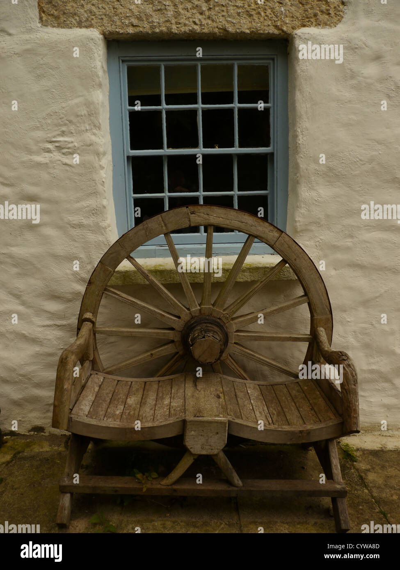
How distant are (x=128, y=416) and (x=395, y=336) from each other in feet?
5.82

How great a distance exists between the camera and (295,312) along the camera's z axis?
2732 millimetres

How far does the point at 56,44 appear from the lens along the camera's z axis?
2.49m

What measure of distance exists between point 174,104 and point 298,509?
8.16 feet

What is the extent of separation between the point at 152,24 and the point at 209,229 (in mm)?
1260

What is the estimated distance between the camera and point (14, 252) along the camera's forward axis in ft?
8.74

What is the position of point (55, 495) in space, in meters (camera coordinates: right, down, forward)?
(-0.77, 1.13, 2.28)

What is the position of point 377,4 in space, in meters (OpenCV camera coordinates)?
(1.04, -1.64, 2.48)

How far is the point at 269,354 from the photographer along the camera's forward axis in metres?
2.77

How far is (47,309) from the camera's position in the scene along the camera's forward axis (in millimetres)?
2723

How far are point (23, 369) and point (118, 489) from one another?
1119mm

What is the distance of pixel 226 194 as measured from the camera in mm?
2818

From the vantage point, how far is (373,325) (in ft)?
9.00

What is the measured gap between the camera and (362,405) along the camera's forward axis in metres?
2.81

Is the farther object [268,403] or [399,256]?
[399,256]

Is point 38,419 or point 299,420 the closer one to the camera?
point 299,420

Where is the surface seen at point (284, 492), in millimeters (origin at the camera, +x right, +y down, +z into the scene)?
(411, 1007, 2062)

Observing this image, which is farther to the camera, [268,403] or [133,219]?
[133,219]

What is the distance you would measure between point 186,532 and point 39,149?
226 centimetres

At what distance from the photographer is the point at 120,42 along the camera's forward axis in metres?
2.60

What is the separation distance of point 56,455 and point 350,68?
2.94 m
